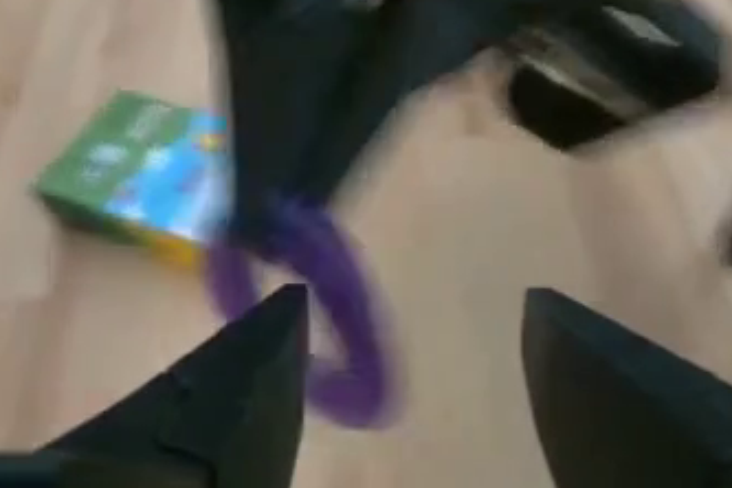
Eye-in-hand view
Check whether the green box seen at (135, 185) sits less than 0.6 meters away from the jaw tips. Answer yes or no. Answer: yes
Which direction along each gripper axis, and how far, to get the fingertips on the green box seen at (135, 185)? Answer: 0.116 meters to the left / 0.058 meters down / 0.215 meters forward
